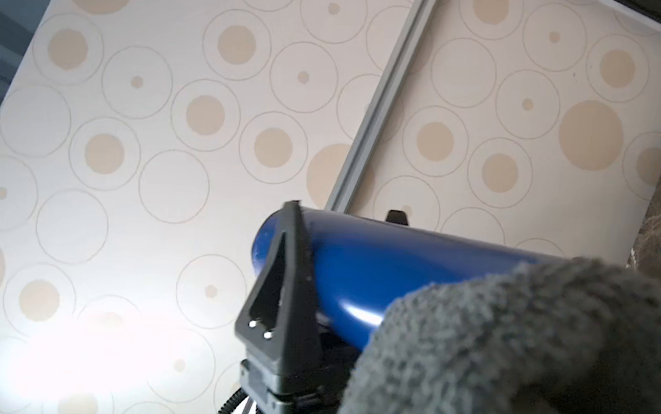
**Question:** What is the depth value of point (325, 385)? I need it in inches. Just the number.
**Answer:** 8.1

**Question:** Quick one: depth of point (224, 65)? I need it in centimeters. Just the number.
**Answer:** 71.5

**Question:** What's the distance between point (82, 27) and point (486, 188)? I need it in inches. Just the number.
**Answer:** 25.8

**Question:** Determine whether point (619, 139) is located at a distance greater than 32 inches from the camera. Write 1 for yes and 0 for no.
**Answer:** 0

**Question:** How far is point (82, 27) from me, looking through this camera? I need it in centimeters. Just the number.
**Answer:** 75.7

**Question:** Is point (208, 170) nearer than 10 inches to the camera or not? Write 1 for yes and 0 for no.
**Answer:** 0

